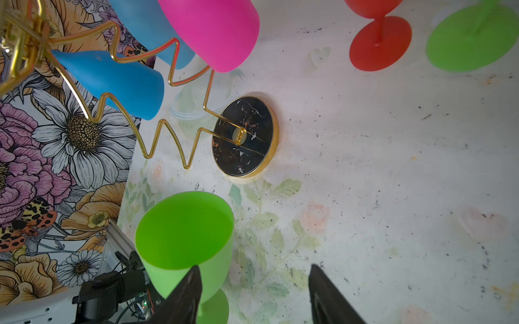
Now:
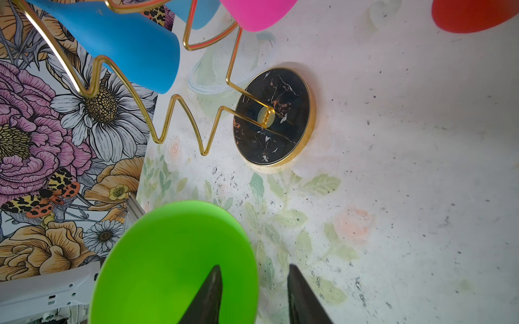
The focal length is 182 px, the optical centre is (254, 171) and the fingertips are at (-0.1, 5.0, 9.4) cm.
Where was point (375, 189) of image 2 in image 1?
[327, 186]
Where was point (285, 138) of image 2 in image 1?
[255, 152]
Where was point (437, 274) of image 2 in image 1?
[376, 247]
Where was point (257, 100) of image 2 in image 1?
[231, 122]
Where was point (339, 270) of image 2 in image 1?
[307, 258]
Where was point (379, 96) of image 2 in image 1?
[323, 115]
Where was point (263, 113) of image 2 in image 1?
[237, 132]
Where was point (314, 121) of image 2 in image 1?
[278, 137]
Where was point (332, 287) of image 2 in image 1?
[302, 274]
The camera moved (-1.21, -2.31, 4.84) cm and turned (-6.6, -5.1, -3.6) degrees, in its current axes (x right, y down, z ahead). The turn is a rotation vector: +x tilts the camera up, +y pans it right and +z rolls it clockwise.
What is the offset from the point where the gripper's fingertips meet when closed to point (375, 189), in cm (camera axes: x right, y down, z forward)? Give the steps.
Same point in image 1: (327, 186)
Lens distortion: small
Without the rotation = (327, 186) rotated by (6.6, 5.1, 3.6) degrees = (346, 170)
Shift in x = 346 - 375 = -29 px
Pixels from centre = 346 - 254 = 92 px
Depth = (focal length * move right - pixels from centre * move ahead) / shift = (182 * (-1.21) - 92 * 4.84) / (-29) = (-220.22 - 445.28) / (-29) = -665.5 / (-29) = 22.9 cm
Right of the camera: about 15.3 cm
Down from the camera: about 2.1 cm
Offset = (right, down, depth) - fingertips = (15.3, 2.1, 22.9) - (-0.1, 5.0, 9.4) = (15.4, -2.9, 13.5) cm
If I closed now, would that point be between the fingertips? no
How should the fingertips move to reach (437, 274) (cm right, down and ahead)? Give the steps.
Same point in image 1: (376, 247)
Lens distortion: small
Without the rotation = (376, 247) rotated by (6.6, 5.1, 3.6) degrees = (390, 235)
Shift in x = 390 - 437 = -47 px
Pixels from centre = 390 - 254 = 136 px
Depth = (focal length * move right - pixels from centre * move ahead) / shift = (182 * (-1.21) - 136 * 4.84) / (-47) = (-220.22 - 658.24) / (-47) = -878.46 / (-47) = 18.7 cm
Right of the camera: about 19.0 cm
Down from the camera: about 9.9 cm
Offset = (right, down, depth) - fingertips = (19.0, 9.9, 18.7) - (-0.1, 5.0, 9.4) = (19.1, 4.9, 9.3) cm
If I closed now, would that point be between the fingertips? no
